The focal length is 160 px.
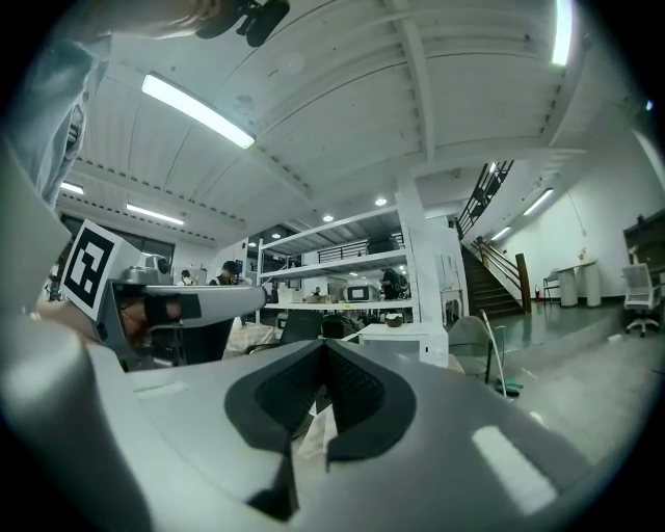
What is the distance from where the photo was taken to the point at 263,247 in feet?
7.24

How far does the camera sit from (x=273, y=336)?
5.644 feet

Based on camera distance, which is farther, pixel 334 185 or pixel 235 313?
pixel 334 185

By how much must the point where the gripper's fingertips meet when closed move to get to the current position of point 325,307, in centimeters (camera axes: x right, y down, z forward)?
(-3.2, 38.1, 140.6)

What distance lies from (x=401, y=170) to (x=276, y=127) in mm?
1635

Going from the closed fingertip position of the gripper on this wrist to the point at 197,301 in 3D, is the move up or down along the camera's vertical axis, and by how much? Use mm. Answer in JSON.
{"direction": "up", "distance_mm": 25}

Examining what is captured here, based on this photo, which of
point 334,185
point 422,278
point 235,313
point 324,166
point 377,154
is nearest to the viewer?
point 235,313

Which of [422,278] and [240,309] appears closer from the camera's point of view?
[240,309]

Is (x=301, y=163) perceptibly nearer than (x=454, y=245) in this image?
Yes

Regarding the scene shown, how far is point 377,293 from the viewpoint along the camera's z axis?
1.54m

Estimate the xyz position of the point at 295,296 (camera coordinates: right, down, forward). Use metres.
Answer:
(-0.502, 0.494, 2.247)

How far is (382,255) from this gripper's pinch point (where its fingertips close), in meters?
1.29

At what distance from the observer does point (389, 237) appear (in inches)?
58.98

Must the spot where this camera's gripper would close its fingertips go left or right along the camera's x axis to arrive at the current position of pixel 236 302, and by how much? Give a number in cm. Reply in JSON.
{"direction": "left", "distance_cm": 7.0}

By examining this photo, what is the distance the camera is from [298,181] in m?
2.30

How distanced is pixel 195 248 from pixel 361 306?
5079 mm

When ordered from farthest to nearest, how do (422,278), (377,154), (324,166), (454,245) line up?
(454,245) > (324,166) > (377,154) > (422,278)

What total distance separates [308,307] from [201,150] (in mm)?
2408

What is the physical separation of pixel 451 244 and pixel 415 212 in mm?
2238

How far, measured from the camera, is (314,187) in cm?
250.7

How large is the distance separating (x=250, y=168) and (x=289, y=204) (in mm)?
1042

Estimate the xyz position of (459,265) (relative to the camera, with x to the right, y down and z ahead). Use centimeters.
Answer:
(276.3, 5.0, 277.3)

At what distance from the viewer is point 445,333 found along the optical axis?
0.55 meters

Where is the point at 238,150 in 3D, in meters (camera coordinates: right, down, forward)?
(-1.083, -1.344, 1.468)

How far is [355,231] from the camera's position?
6.048 feet

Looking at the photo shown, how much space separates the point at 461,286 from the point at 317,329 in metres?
3.20

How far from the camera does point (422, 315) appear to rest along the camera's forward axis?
1418 mm
